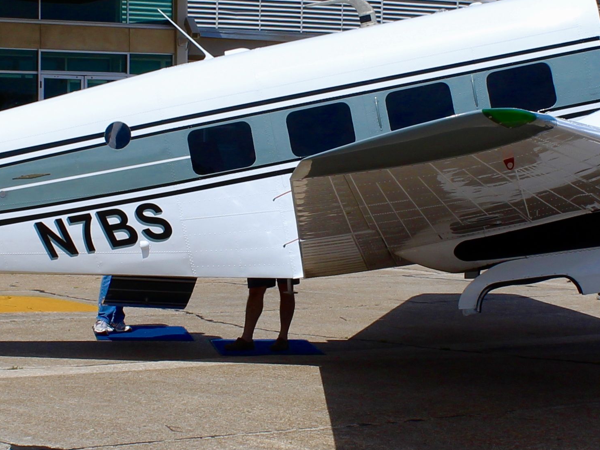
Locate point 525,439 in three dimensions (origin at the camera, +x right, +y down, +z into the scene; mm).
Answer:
(1532, 1453, 8696)

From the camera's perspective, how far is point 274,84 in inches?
431

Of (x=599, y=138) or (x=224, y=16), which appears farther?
(x=224, y=16)

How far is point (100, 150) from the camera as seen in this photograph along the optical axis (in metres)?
11.2

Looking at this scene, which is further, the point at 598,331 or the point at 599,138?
the point at 598,331

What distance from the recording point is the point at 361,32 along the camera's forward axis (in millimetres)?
11154

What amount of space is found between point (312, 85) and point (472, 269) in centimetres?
213

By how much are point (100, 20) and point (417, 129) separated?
75.7ft

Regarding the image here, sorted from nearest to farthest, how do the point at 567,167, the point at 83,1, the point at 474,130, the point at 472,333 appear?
1. the point at 474,130
2. the point at 567,167
3. the point at 472,333
4. the point at 83,1

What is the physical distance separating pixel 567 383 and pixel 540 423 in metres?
1.81

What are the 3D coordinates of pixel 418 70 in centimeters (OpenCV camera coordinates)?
(100, -131, 1069)

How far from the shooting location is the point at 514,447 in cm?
845

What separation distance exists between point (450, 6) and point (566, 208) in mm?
26679

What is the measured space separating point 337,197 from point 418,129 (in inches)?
81.3

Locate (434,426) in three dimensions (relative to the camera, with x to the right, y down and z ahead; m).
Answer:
(0.95, 1.43, 9.08)

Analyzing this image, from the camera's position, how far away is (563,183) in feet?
30.3

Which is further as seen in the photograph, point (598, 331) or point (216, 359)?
point (598, 331)

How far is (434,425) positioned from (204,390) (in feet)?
7.29

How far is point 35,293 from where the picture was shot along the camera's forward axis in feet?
57.9

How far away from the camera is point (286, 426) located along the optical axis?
29.9 feet

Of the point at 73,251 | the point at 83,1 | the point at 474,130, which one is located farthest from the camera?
the point at 83,1

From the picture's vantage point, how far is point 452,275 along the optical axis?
22067 mm

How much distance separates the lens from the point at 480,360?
12161 millimetres
